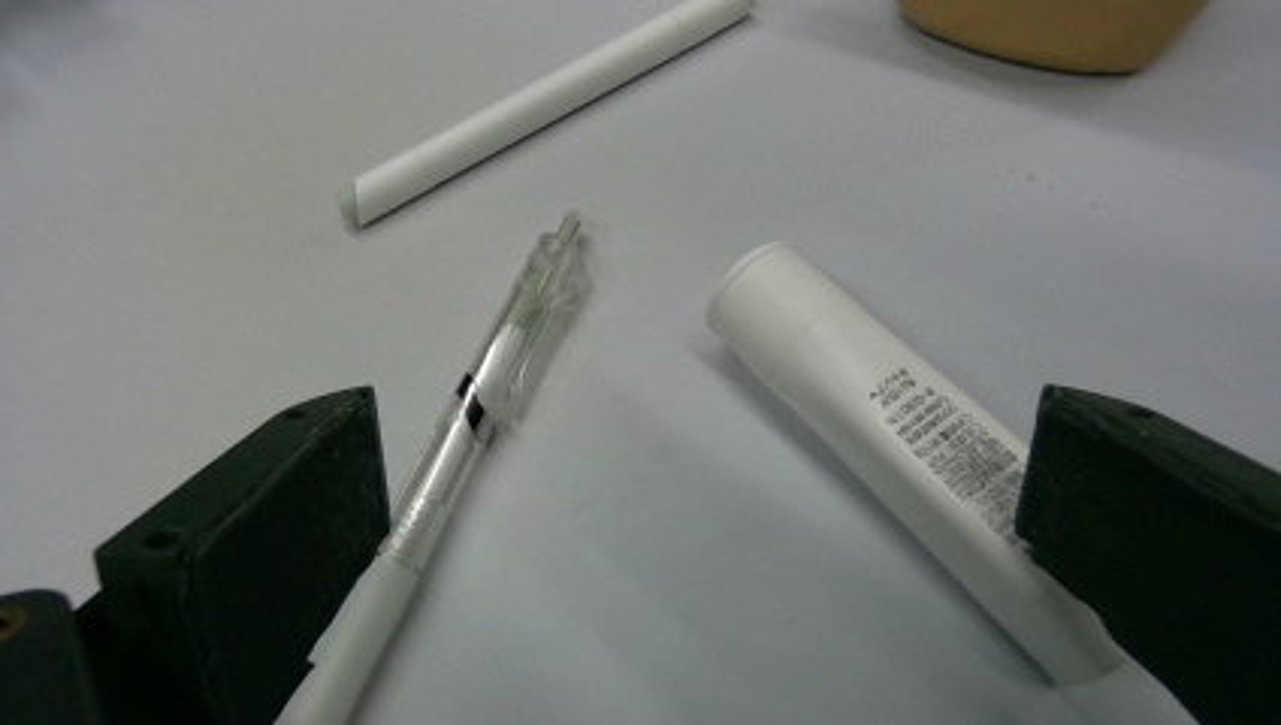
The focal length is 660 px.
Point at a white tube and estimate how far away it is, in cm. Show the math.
Pixel: (926, 448)
Opposite edges: (890, 502), (983, 412)
Size in pixels = sqrt((983 - 890)**2 + (502 - 412)**2) = 129 px
Actual size ~ 2.2 cm
Depth = focal length * actual size / size in pixels = 660 * 2.2 / 129 = 11.3 cm
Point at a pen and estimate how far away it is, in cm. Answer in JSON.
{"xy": [548, 288], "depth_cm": 17.0}
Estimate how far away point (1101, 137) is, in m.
0.162
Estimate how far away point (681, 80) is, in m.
0.206
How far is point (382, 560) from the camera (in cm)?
13.7
